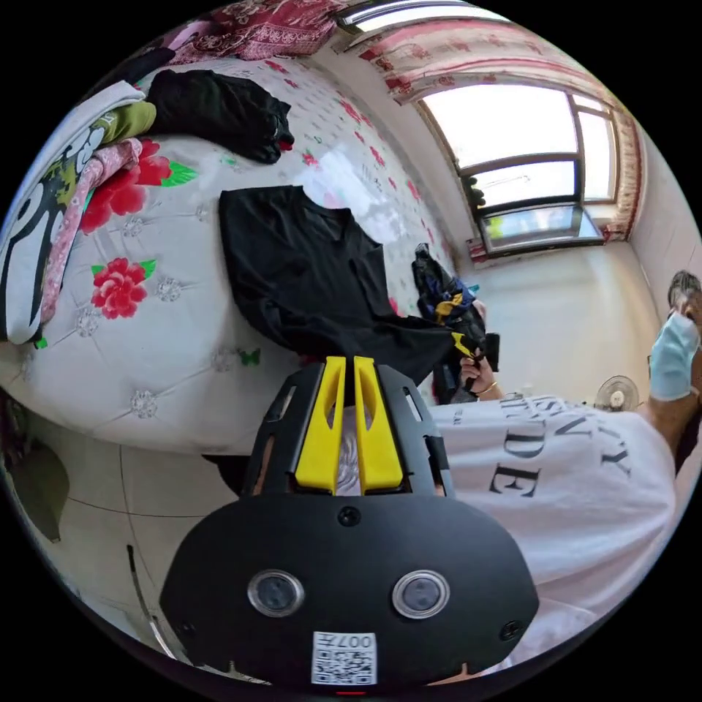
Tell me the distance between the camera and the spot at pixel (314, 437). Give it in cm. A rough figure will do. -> 7 centimeters.
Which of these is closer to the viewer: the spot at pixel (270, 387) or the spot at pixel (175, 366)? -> The spot at pixel (175, 366).
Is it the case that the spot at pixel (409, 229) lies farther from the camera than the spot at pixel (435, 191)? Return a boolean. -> False
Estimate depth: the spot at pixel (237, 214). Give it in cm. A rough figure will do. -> 27 centimeters.
